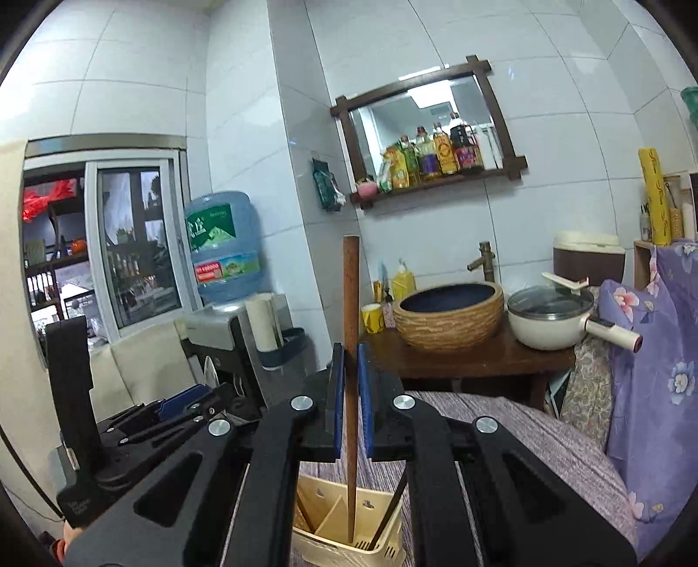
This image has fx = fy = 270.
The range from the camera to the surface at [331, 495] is 22.3 centimeters.
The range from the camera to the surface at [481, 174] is 84.5 centimeters.
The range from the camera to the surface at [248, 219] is 89.0 centimeters.
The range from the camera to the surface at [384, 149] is 107.9 centimeters.
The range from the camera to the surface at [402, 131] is 101.6 centimeters.
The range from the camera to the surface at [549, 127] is 71.2 centimeters.
